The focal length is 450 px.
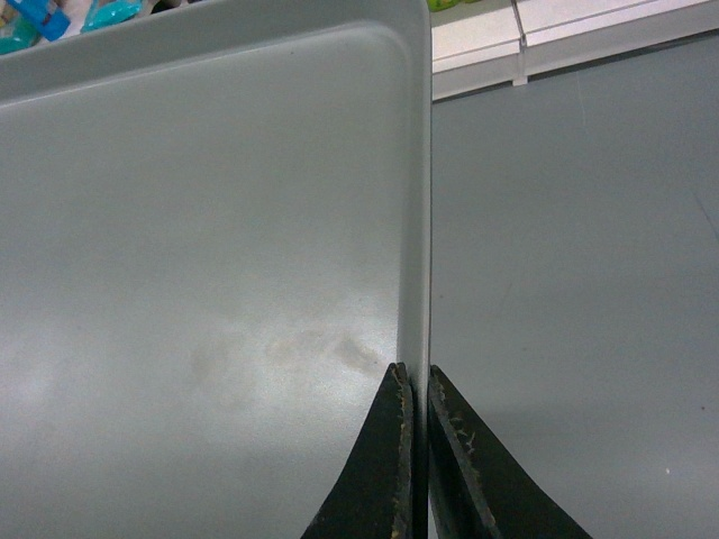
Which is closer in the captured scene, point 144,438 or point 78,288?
point 144,438

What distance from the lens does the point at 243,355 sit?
0.392 feet

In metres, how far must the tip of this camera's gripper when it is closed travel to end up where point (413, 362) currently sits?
0.006

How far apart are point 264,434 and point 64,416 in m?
0.062

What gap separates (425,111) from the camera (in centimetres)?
12.2

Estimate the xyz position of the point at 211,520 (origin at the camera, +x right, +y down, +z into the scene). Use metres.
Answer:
(-0.037, 0.057, 0.105)

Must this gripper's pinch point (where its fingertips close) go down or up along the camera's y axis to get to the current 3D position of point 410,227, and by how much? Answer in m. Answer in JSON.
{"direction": "up", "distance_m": 0.036}

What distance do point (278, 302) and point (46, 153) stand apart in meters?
0.131

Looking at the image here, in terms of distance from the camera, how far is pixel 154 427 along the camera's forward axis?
0.385ft

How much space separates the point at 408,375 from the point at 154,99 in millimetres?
151

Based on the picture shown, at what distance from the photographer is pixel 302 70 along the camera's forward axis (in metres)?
0.160

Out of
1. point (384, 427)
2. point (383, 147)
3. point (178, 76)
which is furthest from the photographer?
point (178, 76)

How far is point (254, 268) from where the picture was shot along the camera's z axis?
130mm

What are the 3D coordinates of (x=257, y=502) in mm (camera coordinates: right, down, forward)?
(-26, 52, 103)

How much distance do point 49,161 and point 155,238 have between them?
0.074 metres

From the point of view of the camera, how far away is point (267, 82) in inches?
6.37

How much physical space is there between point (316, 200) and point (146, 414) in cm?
7.5

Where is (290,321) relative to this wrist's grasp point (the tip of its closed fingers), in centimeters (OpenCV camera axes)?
(-3.0, -1.1, 1.9)

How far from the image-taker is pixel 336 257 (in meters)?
0.124

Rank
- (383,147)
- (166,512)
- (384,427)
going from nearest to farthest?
(384,427), (166,512), (383,147)

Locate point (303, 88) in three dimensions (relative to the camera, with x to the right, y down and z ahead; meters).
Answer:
(-0.023, -0.066, 0.156)

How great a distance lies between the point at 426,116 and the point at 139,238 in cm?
9.8

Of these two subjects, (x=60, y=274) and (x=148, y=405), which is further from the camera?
(x=60, y=274)

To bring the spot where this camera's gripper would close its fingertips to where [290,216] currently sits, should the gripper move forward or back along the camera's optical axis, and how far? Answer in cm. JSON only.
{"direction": "forward", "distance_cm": 3.3}

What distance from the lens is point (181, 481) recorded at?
0.110m

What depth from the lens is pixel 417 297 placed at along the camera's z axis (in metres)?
0.102
